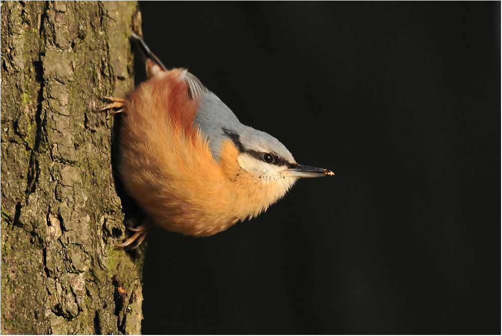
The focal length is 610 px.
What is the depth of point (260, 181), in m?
0.265
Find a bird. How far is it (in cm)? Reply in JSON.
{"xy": [195, 156], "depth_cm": 24.3}
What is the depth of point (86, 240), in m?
0.216
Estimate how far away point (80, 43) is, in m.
0.223
